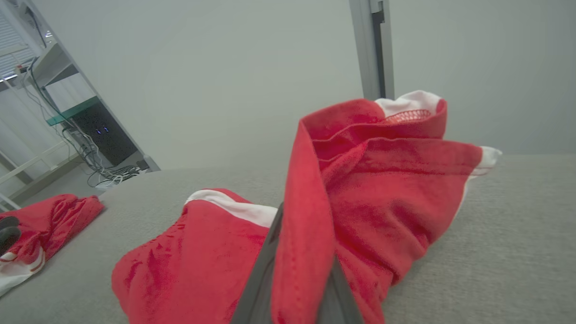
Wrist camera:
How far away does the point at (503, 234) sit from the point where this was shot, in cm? 15.5
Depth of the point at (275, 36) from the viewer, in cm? 54.9
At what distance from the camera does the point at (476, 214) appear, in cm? 17.6
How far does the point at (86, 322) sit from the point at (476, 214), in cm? 35.6
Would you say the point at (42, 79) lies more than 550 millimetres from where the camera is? yes
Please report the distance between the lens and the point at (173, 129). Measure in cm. 88.8
